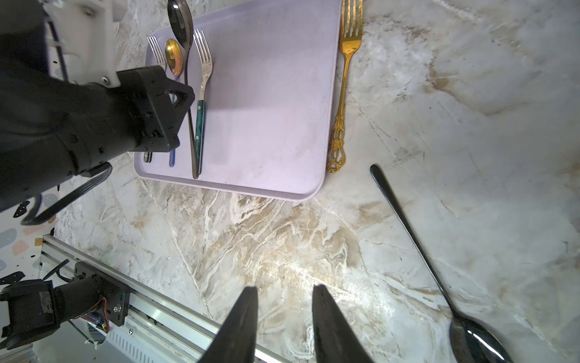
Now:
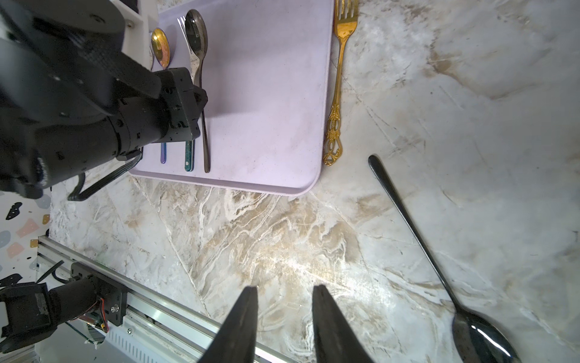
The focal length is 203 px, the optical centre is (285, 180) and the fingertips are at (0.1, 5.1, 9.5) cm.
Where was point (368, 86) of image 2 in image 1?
[371, 99]
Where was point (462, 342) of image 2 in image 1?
[459, 346]
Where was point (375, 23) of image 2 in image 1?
[378, 42]
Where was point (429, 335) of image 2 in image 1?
[427, 340]
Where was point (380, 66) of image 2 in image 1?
[382, 81]
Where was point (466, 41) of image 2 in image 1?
[462, 62]
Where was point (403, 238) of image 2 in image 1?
[403, 245]
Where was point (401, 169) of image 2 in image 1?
[401, 178]
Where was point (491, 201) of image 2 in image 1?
[487, 210]
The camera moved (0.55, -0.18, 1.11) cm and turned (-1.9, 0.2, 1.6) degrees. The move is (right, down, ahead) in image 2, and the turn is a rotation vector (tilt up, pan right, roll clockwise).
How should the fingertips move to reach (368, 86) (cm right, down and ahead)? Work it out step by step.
Match in image 1: (371, 99)
Lens distortion: small
With the camera's turn undone = (371, 99) rotated by (1.9, -0.2, -1.6) degrees = (369, 89)
Shift in y = 89 − 86 = 3 px, too small to triangulate
Depth ≈ 22.4 cm
Right of the camera ≈ 9.2 cm
Down from the camera ≈ -9.7 cm
Offset = (right, down, depth) − fingertips = (9.2, -9.7, 22.4) − (0.1, 5.1, 9.5) = (9.1, -14.8, 12.9) cm
Between the fingers? no
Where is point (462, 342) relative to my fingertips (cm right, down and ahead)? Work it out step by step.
Match in image 1: (459, 346)
Lens distortion: small
With the camera's turn undone = (459, 346) rotated by (1.9, -0.2, -1.6) degrees = (458, 330)
Shift in y = 330 − 342 = -12 px
Pixels from centre = 330 − 180 = 150 px
Depth = (focal length × move down − pixels from centre × move ahead) / shift = (203 × (-0.18) − 150 × 1.11) / (-12) = (-36.54 − 166.5) / (-12) = -203.04 / (-12) = 16.9 cm
Right of the camera ≈ 14.8 cm
Down from the camera ≈ 12.6 cm
Offset = (right, down, depth) − fingertips = (14.8, 12.6, 16.9) − (0.1, 5.1, 9.5) = (14.7, 7.5, 7.4) cm
Between the fingers? no
